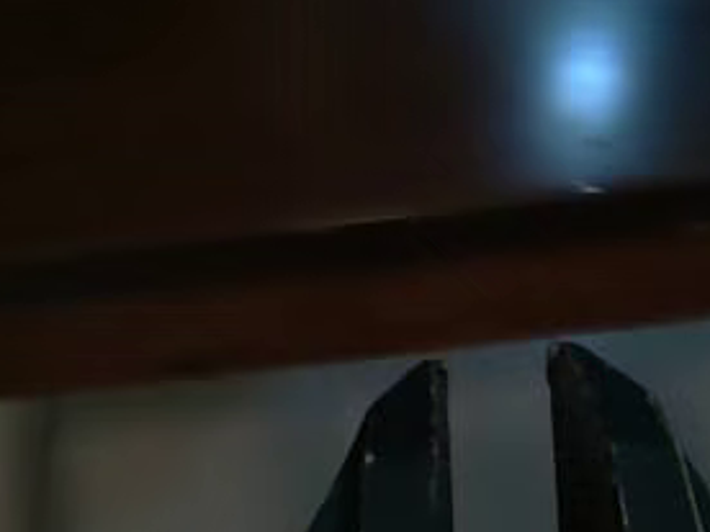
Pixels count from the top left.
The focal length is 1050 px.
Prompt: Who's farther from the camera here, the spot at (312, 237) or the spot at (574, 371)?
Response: the spot at (312, 237)

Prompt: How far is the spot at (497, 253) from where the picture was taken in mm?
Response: 282mm

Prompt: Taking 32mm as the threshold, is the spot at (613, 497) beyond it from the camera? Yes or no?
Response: yes

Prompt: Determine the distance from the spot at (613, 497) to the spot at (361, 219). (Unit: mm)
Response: 203mm

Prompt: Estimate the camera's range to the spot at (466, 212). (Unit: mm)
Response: 278mm

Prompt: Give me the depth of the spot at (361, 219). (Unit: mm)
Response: 279mm

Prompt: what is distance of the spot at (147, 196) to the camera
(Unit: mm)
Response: 294mm

